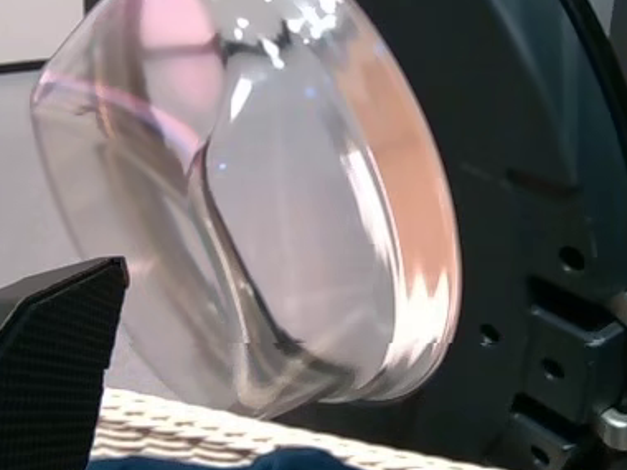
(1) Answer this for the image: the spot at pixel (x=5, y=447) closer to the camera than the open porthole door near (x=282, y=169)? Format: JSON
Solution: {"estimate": true}
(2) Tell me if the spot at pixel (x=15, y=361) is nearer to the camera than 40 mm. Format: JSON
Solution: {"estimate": false}
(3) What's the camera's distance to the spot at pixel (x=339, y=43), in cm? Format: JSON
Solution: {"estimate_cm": 26.9}
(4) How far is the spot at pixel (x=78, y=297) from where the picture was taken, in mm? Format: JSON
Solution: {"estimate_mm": 92}
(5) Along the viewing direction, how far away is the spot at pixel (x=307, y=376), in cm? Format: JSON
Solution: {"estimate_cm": 34.3}
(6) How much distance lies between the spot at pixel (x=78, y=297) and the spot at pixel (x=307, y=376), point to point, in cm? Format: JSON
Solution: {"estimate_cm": 26.1}
